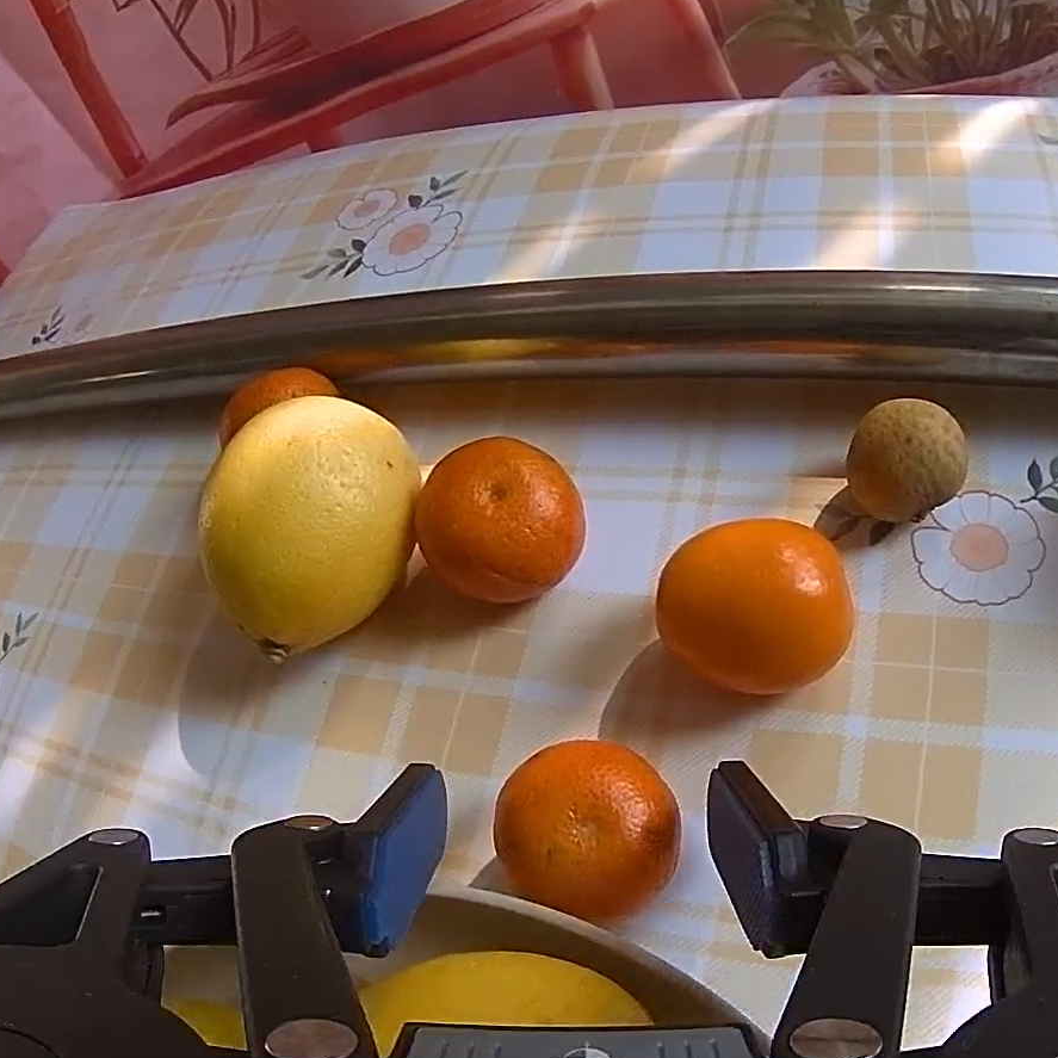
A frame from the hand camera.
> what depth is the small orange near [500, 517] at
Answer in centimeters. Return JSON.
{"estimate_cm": 19.4}
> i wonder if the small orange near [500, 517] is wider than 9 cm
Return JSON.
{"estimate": false}
